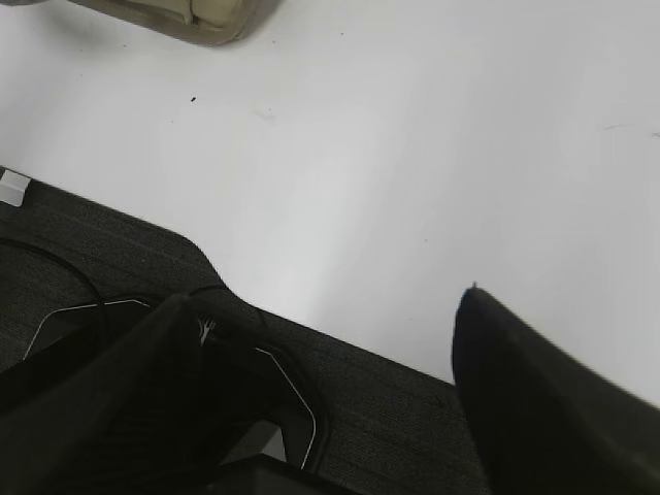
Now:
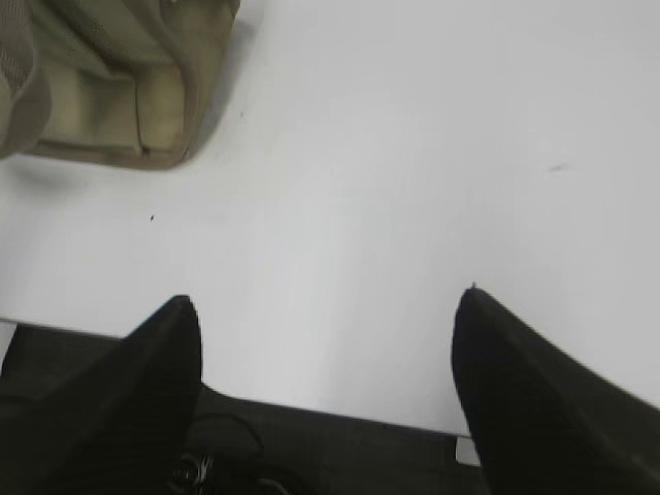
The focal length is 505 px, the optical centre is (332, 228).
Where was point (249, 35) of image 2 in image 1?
out of view
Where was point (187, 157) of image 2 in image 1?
[240, 36]
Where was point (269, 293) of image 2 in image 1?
[304, 210]
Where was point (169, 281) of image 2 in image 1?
[201, 173]
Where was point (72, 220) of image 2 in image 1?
[107, 83]
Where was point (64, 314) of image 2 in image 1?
[87, 185]
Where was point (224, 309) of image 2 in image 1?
[253, 217]
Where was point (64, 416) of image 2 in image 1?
on the gripper
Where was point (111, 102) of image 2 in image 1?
out of view
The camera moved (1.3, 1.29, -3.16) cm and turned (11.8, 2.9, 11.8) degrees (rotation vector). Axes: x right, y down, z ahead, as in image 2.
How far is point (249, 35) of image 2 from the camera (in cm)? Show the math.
Match in image 1: out of view, so can't triangulate
Estimated depth ≈ 40.3 cm
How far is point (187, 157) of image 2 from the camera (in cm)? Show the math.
Match in image 1: (240, 36)
Lens distortion: small
Without the rotation = (240, 36) rotated by (-11.8, -2.9, -11.8) degrees = (193, 170)
Disparity in y = 170 - 157 = 13 px
Pixels from centre = 170 - 228 = -58 px
Depth = (focal length * move down - pixels from centre * move ahead) / disparity = (505 * 1.29 - (-58) * (-3.16)) / 13 = (651.45 - 183.28) / 13 = 468.17 / 13 = 36.0 cm
